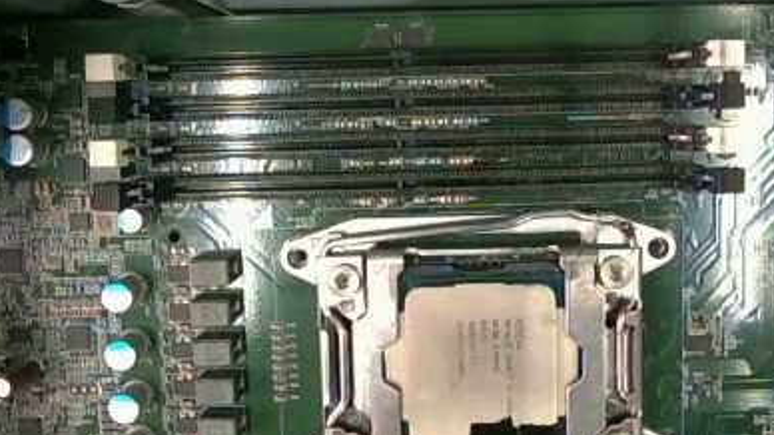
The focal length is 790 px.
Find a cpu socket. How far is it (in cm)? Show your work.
Location: (461, 322)
Edges: (322, 358), (641, 350)
Span in pixels = sqrt((641 - 322)**2 + (358 - 350)**2) = 319 px
True span ~ 8.4 cm
Distance = focal length * true span / span in pixels = 790 * 8.4 / 319 = 20.8 cm
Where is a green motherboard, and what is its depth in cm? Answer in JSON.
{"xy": [44, 162], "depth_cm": 20.6}
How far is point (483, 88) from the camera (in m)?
0.21
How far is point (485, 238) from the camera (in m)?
0.21
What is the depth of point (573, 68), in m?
0.21
